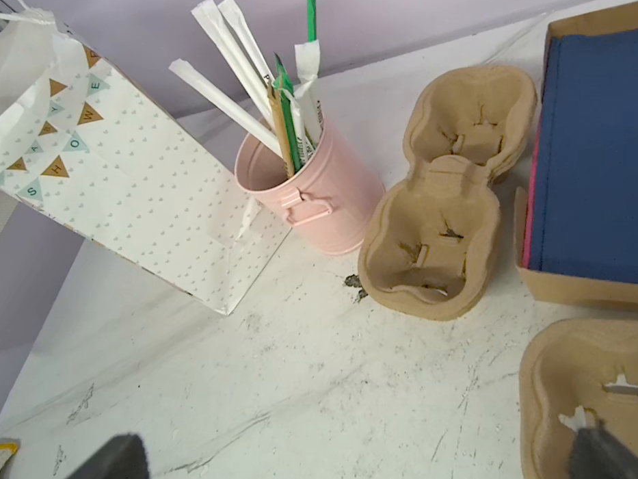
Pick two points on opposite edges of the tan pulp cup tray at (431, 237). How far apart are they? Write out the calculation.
Actual size ≈ 21.0 cm
Opposite edges: (408, 313), (490, 66)
Size in pixels = sqrt((490 - 408)^2 + (313 - 66)^2) = 260 px
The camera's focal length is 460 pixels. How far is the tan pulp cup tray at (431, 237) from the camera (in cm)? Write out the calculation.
Depth = focal length * actual size / size in pixels = 460 * 21.0 / 260 = 37.2 cm
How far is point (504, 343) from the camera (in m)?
0.333
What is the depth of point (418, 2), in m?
0.525
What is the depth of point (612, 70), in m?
0.351
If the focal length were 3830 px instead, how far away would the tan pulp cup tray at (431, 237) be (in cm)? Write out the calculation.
Depth = focal length * actual size / size in pixels = 3830 * 21.0 / 260 = 309.3 cm
